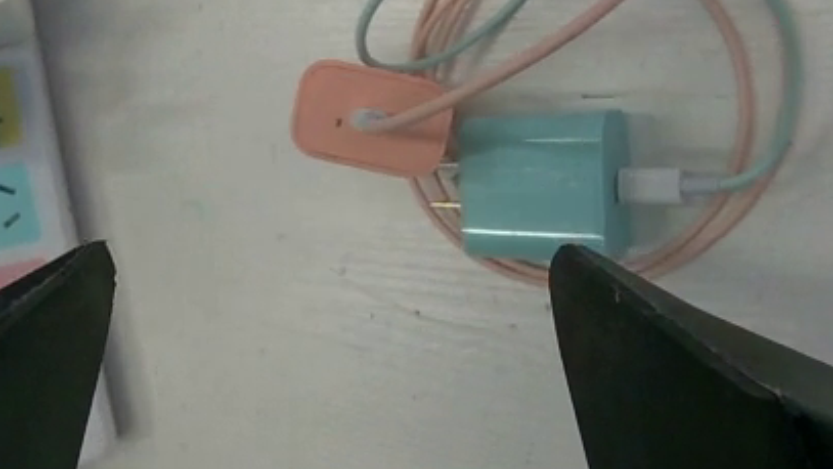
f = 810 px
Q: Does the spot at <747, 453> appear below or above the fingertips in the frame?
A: The spot at <747, 453> appears below the fingertips in the frame.
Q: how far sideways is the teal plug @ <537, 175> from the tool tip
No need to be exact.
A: Probably 6cm right.
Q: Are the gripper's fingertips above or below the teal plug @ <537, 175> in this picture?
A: In the picture, the gripper's fingertips are below the teal plug @ <537, 175>.
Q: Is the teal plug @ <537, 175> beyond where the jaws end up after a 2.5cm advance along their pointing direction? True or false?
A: True.
